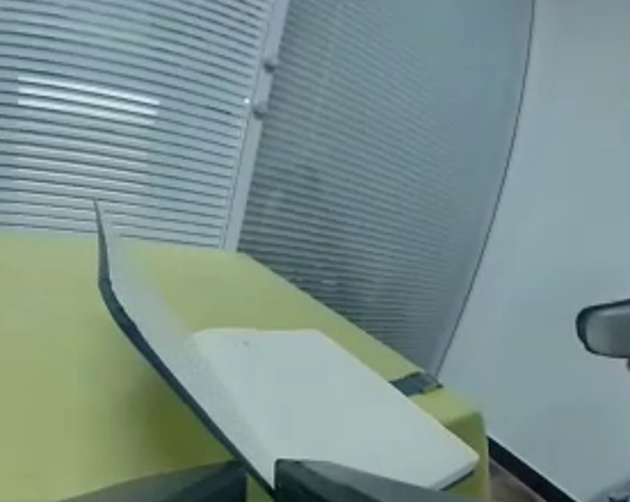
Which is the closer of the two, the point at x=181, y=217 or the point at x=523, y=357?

point at x=181, y=217

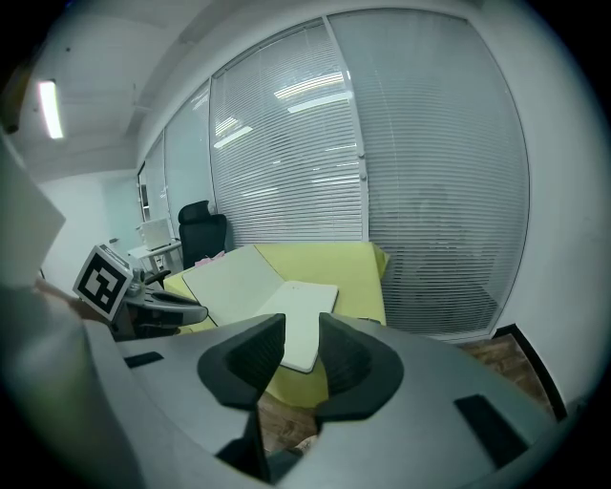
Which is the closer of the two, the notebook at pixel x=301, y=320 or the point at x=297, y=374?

point at x=297, y=374

